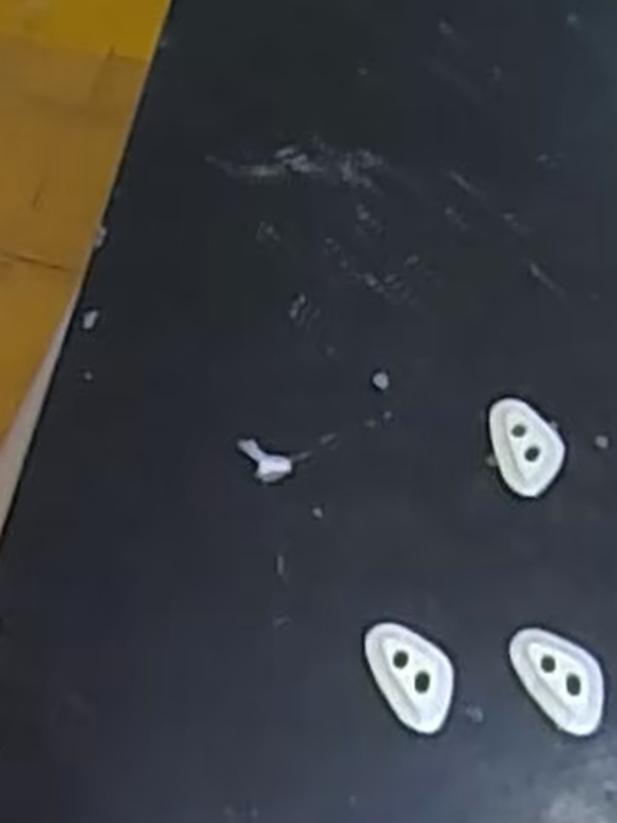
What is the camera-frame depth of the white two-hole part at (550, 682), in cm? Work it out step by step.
Edge pixels: (518, 630), (596, 731)
True size parallel to the image plane ≈ 2.9 cm
Size in the image = √((596 - 518)² + (731 - 630)²) = 128 px
Focal length ≈ 1330 px
Distance from the camera = focal length · true size / size in the image = 1330 · 2.9 / 128 = 30.1 cm
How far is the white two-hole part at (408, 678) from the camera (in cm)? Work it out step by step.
Edge pixels: (374, 624), (438, 731)
True size parallel to the image plane ≈ 2.9 cm
Size in the image = √((438 - 374)² + (731 - 624)²) = 125 px
Distance from the camera = focal length · true size / size in the image = 1330 · 2.9 / 125 = 30.9 cm
